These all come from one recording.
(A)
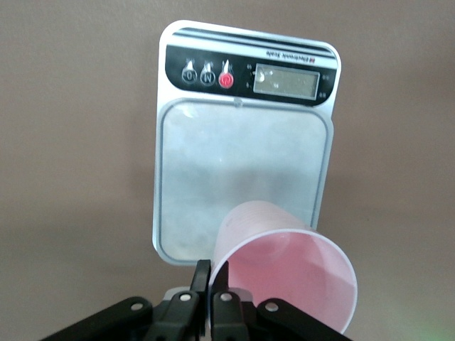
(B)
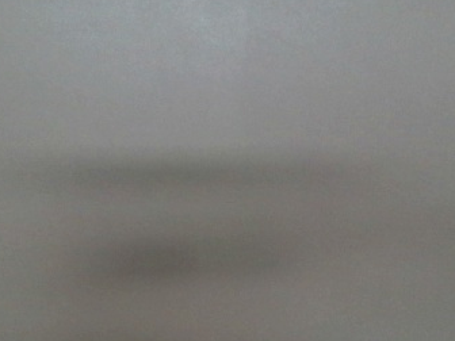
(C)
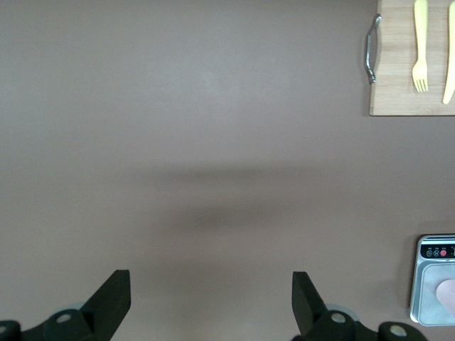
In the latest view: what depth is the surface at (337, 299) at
approximately 606 millimetres
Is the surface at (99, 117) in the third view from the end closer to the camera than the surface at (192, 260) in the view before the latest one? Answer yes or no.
yes
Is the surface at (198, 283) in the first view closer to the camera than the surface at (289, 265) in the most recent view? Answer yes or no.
yes
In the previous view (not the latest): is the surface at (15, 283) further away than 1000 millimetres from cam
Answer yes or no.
no
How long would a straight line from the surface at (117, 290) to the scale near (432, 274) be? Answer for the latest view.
approximately 657 millimetres
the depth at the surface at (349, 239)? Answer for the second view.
approximately 566 millimetres
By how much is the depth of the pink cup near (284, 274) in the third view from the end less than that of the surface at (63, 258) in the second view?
345 millimetres
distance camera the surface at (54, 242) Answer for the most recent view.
approximately 572 millimetres
